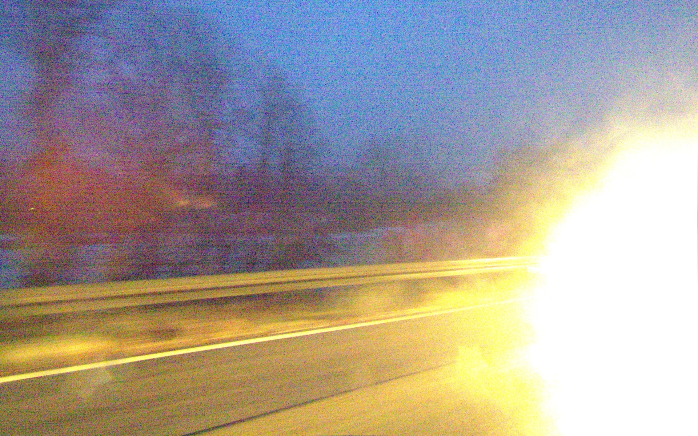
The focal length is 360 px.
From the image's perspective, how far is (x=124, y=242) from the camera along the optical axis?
35824 millimetres

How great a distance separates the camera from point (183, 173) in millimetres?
19942

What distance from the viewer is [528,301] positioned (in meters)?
7.37

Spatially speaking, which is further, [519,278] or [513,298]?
[519,278]

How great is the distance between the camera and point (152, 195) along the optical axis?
2334 centimetres

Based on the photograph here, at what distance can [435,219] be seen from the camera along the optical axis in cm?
4897

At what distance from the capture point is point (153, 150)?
23865 millimetres

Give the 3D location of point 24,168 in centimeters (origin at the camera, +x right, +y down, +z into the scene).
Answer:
(-1691, -257, 1847)

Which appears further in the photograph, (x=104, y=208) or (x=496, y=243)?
(x=104, y=208)

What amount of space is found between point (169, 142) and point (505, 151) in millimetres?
50350

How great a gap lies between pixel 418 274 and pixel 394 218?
2531 centimetres

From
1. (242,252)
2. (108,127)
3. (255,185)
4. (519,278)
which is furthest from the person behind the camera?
(242,252)

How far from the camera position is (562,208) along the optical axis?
54440 mm

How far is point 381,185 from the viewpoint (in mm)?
31523

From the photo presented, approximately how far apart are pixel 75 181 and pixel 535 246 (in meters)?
21.7

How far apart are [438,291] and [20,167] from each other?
22200mm

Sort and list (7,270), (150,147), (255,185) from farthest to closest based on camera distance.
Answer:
(7,270) > (255,185) > (150,147)

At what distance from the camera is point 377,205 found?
30.6m

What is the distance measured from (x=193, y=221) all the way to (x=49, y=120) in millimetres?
8792

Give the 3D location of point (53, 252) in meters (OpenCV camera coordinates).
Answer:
(-15.76, 1.63, 18.91)

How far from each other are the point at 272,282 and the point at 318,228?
119 ft

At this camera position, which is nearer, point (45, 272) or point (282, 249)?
point (45, 272)

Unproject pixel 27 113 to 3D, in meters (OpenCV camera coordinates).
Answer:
(-15.77, -5.01, 17.43)
